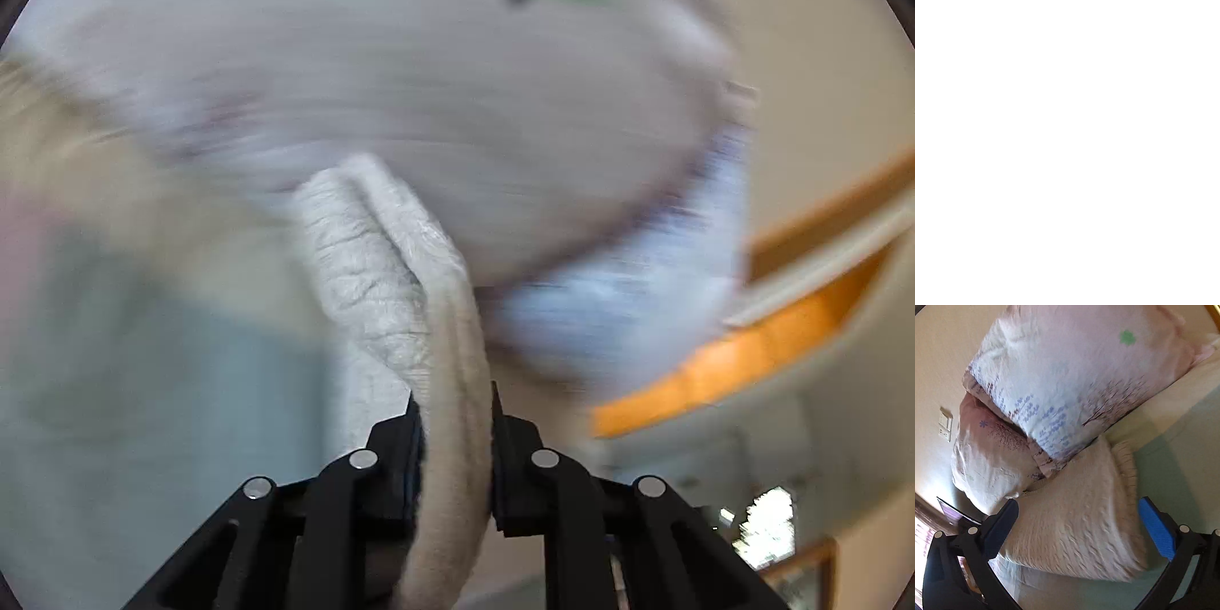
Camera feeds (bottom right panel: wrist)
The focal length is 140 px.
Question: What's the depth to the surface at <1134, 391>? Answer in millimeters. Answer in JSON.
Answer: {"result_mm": 176}

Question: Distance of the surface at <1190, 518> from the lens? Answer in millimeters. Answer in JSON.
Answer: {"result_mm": 72}

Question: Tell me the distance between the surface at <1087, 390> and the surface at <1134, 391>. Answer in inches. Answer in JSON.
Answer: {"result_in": 2.7}

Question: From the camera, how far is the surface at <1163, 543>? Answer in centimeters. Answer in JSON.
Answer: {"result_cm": 6.2}

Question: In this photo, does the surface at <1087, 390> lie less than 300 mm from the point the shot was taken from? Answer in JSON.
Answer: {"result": true}

